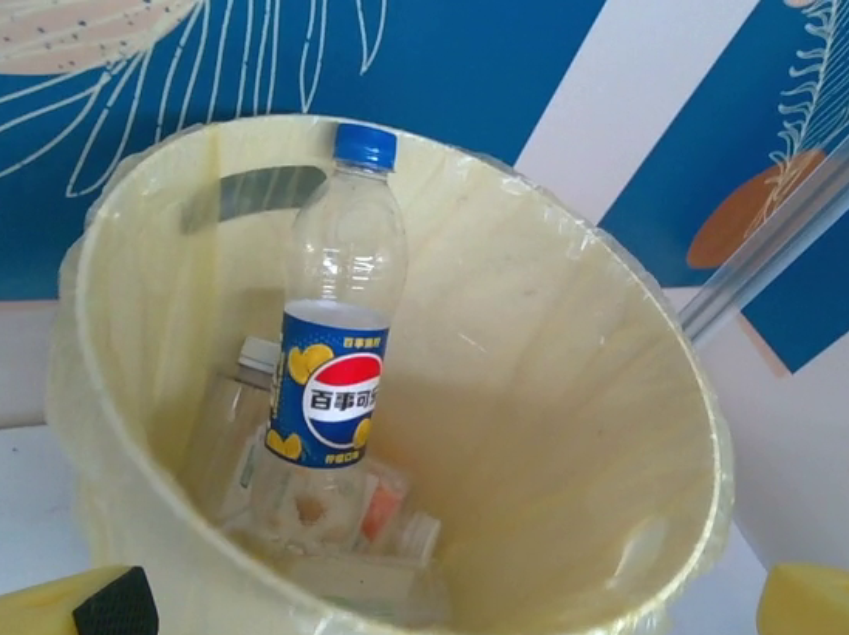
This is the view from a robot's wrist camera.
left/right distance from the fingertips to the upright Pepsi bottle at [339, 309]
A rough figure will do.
left 6cm
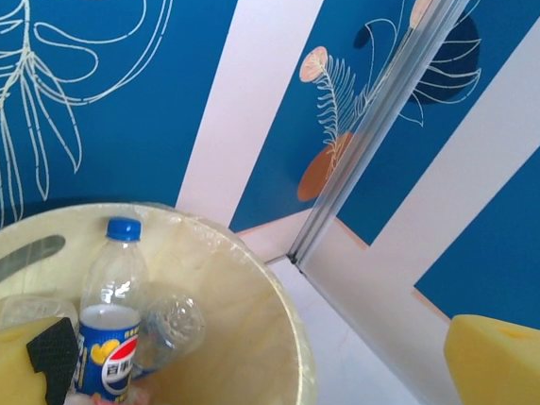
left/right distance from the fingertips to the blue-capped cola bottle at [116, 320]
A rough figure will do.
left 13cm
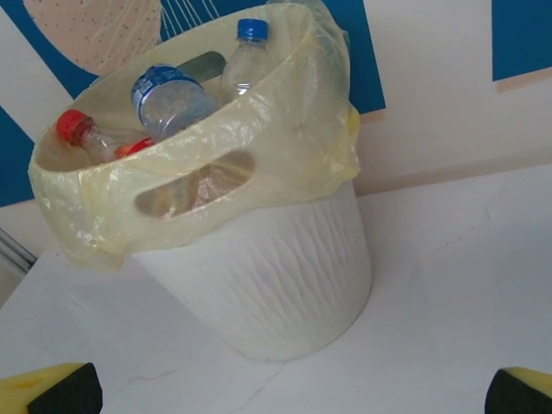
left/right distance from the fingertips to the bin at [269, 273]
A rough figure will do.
left 2cm
